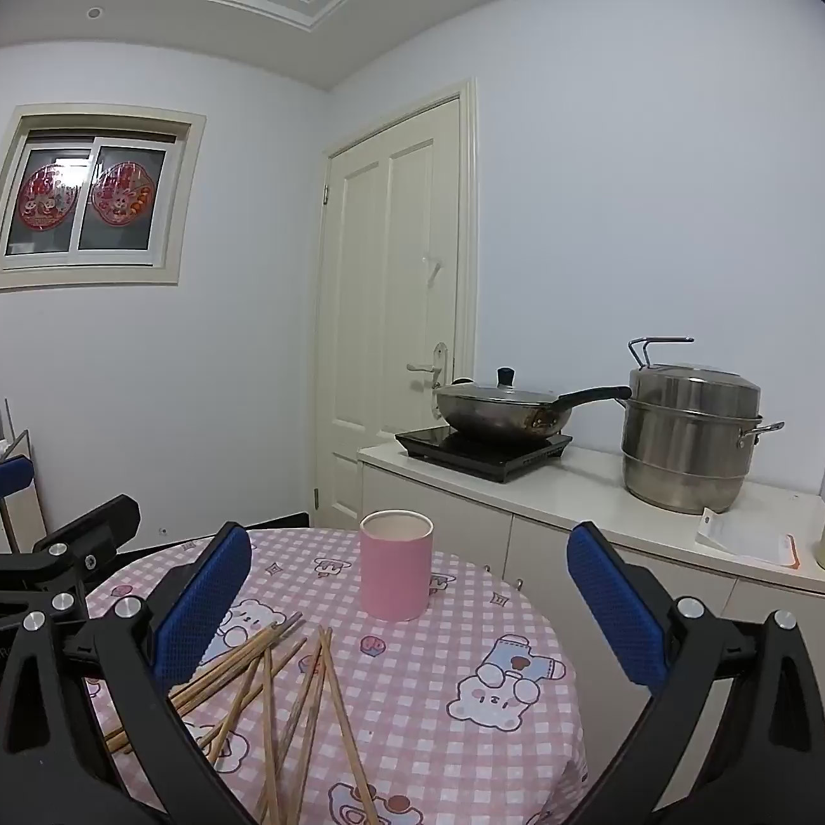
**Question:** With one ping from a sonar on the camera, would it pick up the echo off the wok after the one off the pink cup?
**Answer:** Yes.

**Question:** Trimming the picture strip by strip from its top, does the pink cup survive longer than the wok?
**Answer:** Yes.

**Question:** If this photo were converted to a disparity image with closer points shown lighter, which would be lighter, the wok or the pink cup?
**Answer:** The pink cup.

